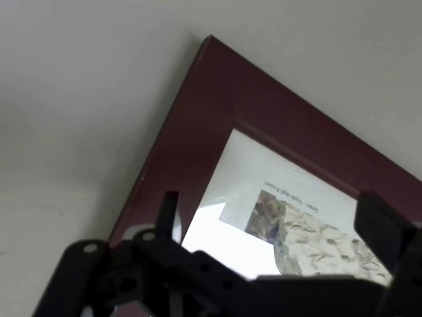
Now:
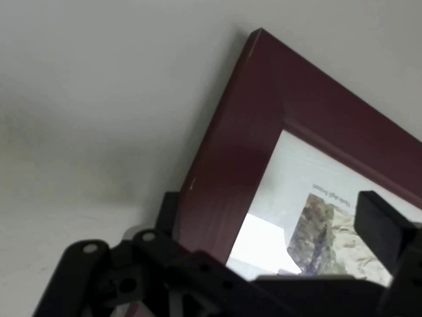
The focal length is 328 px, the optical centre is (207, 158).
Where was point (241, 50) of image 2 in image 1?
[195, 55]
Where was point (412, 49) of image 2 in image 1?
[359, 60]
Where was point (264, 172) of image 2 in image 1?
[215, 167]
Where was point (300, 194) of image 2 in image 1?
[251, 190]
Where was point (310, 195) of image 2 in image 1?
[262, 191]
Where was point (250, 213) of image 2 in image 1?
[203, 206]
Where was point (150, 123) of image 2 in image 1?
[107, 118]
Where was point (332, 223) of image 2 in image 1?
[284, 219]
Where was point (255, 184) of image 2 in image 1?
[207, 178]
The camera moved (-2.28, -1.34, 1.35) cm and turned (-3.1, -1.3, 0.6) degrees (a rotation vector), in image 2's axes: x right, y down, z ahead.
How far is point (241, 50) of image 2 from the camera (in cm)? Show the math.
Match in image 1: (195, 55)
Lens distortion: small
Corrected for the turn = (195, 55) rotated by (3.1, 1.3, -0.6) degrees = (201, 35)
Parallax in x = 201 - 241 = -40 px
Pixels from centre = 201 - 207 = -6 px
Depth = (focal length * move right - pixels from centre * move ahead) / parallax = (328 * (-2.28) - (-6) * 1.35) / (-40) = (-747.84 - (-8.1)) / (-40) = -739.74 / (-40) = 18.5 cm
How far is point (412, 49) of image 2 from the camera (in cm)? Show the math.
Match in image 1: (359, 60)
Lens distortion: small
Corrected for the turn = (359, 60) rotated by (3.1, 1.3, -0.6) degrees = (370, 37)
Parallax in x = 370 - 412 = -42 px
Pixels from centre = 370 - 207 = 163 px
Depth = (focal length * move right - pixels from centre * move ahead) / parallax = (328 * (-2.28) - 163 * 1.35) / (-42) = (-747.84 - 220.05) / (-42) = -967.89 / (-42) = 23.0 cm
